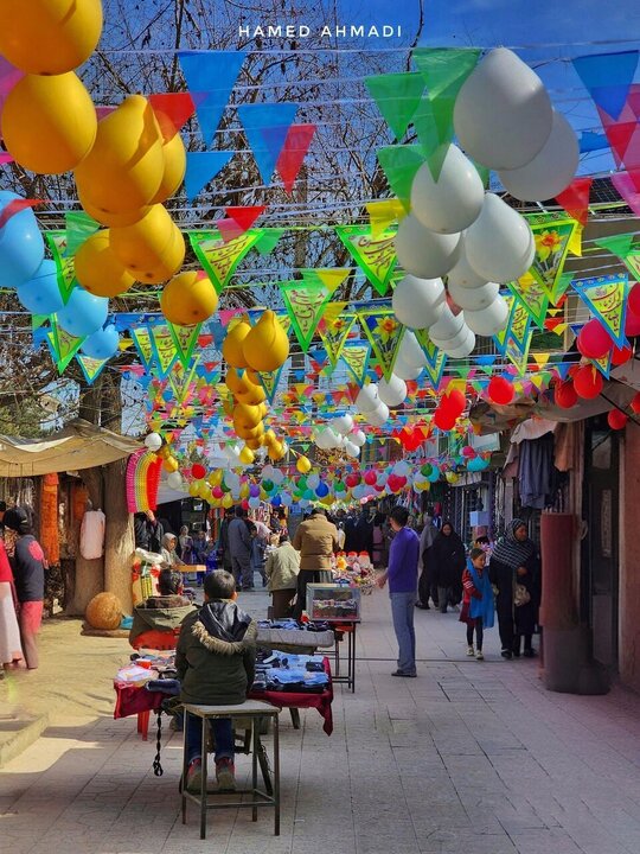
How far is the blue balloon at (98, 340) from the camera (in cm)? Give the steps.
Opposite edges: (82, 342), (119, 342)
Real size ≈ 30.7 cm
Size in the image = 119 - 82 = 37 px
Focal length ≈ 1130 px
Depth = focal length * real size / size in the image = 1130 * 30.7 / 37 = 937.6 cm
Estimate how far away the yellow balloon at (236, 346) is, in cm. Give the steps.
Opposite edges: (238, 320), (234, 368)
Real size ≈ 36.4 cm
Size in the image = sqrt((238 - 234)^2 + (368 - 320)^2) = 48 px
Depth = focal length * real size / size in the image = 1130 * 36.4 / 48 = 856.9 cm
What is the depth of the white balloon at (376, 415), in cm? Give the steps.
Opposite edges: (388, 407), (370, 424)
Real size ≈ 29.0 cm
Size in the image = sqrt((388 - 370)^2 + (424 - 407)^2) = 25 px
Depth = focal length * real size / size in the image = 1130 * 29.0 / 25 = 1310.8 cm
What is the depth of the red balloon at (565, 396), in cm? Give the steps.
Opposite edges: (566, 380), (565, 408)
Real size ≈ 31.8 cm
Size in the image = sqrt((566 - 565)^2 + (408 - 380)^2) = 28 px
Depth = focal length * real size / size in the image = 1130 * 31.8 / 28 = 1283.4 cm
